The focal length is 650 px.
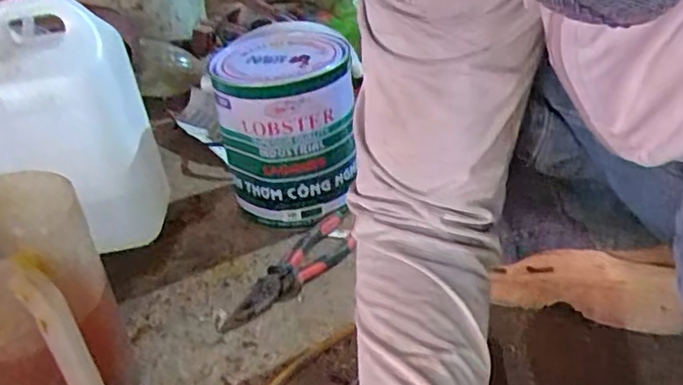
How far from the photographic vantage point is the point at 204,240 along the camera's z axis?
2.549 feet

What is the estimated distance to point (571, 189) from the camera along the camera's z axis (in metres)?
0.48

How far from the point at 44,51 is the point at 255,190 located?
0.26 m

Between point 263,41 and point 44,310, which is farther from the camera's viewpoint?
point 263,41

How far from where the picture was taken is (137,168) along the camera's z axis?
27.88 inches

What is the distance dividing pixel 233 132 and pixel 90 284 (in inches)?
10.68

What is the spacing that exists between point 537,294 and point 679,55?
1.377 feet

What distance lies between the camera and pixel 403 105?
1.100 ft

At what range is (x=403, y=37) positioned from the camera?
32.9cm

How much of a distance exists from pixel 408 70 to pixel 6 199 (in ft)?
1.30

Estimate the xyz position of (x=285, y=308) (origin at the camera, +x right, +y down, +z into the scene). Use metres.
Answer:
(-0.057, 0.118, 0.662)

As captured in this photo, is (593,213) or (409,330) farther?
(593,213)

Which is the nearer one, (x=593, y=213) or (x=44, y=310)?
(x=44, y=310)

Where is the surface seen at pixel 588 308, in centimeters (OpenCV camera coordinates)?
(23.2, 10.9, 60.6)

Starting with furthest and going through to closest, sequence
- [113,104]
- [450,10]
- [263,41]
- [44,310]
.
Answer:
[263,41]
[113,104]
[44,310]
[450,10]

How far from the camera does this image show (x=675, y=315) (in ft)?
1.87

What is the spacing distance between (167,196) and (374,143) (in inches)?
19.98

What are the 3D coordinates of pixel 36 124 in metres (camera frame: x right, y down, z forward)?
(-0.301, -0.067, 0.638)

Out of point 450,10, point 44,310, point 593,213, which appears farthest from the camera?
point 593,213

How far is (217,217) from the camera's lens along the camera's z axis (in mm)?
802

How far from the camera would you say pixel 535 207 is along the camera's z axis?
503 millimetres

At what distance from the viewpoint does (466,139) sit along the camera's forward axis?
34.5cm

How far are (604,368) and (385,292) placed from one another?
0.31 m
